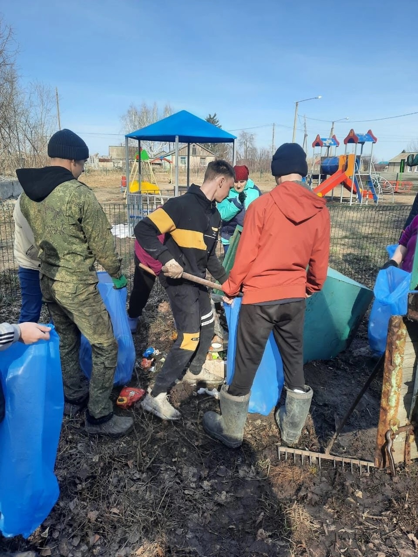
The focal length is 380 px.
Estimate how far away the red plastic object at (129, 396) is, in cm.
294.9
